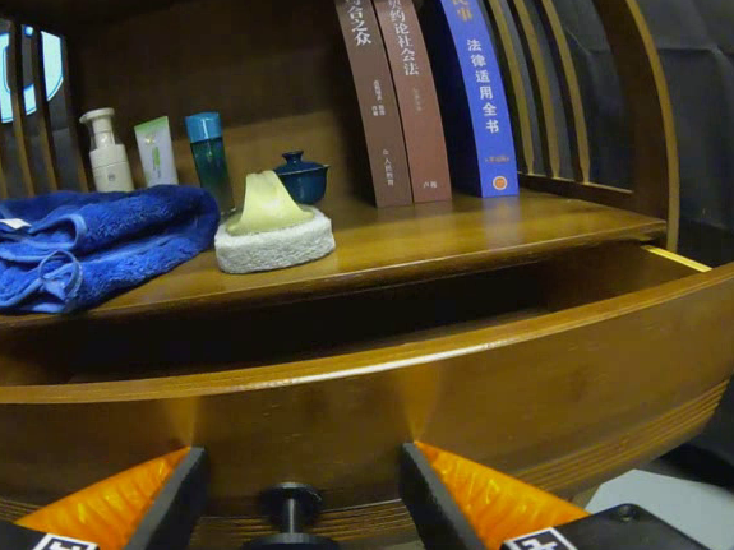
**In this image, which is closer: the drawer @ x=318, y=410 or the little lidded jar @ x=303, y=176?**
It looks like the drawer is nearer.

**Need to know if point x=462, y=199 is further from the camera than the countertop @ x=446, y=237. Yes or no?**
yes

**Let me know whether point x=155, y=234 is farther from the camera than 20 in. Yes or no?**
no

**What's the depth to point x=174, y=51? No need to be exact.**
The depth is 44 cm.

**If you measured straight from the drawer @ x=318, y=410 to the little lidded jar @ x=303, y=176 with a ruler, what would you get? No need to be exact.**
~33 cm

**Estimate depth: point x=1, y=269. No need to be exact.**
Its depth is about 20 cm.

